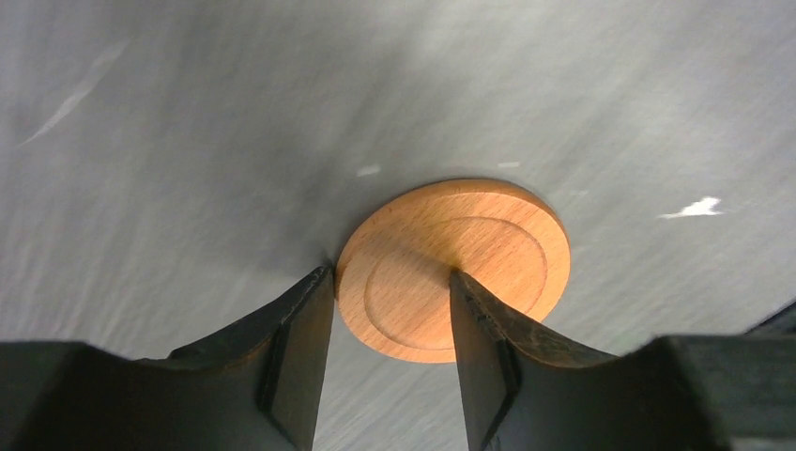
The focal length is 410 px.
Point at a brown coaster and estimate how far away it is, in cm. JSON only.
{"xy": [476, 225], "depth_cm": 13.7}
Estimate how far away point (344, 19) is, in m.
0.101
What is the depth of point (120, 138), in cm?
11.2
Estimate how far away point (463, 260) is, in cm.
14.6
